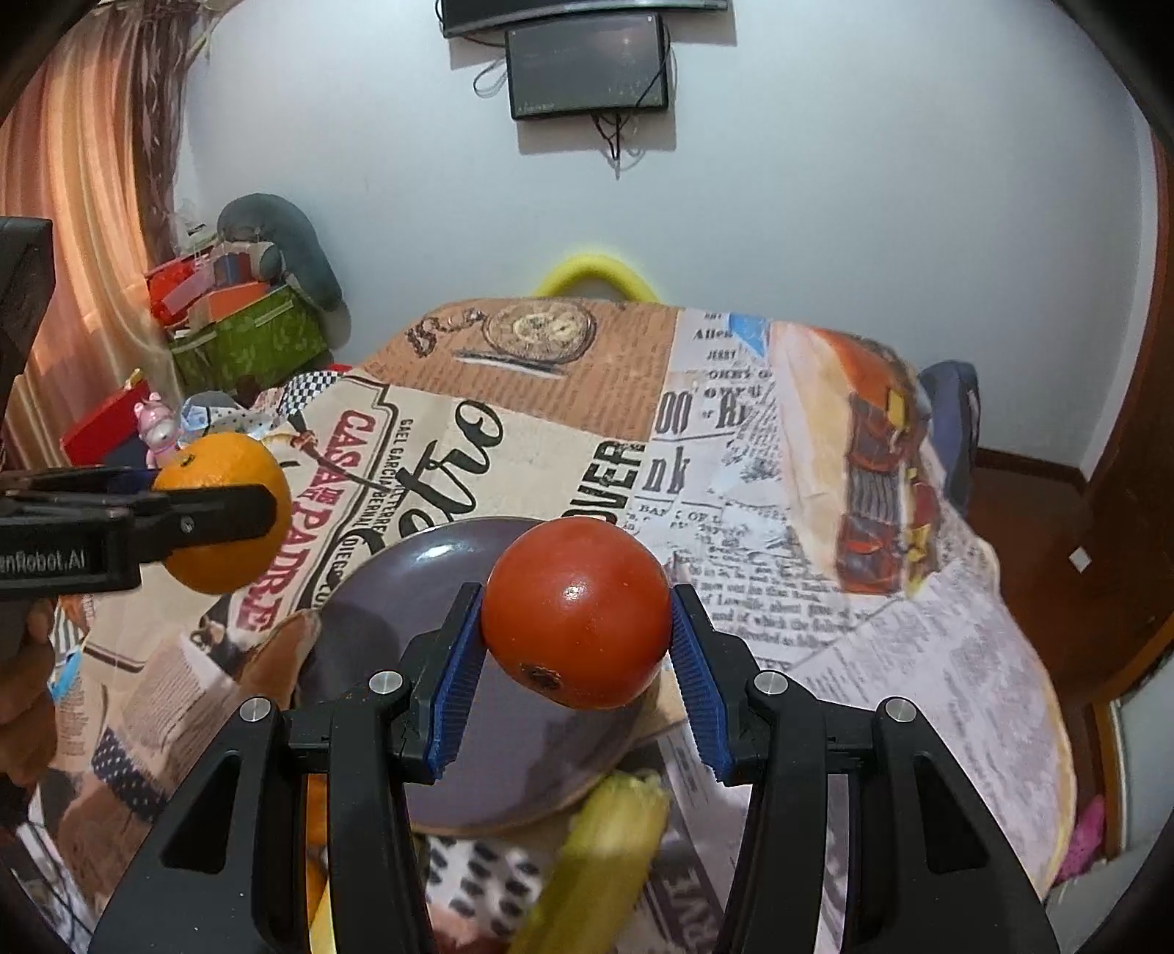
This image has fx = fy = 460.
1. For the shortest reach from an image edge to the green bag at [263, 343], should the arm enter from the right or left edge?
left
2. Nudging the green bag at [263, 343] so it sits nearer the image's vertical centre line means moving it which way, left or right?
right
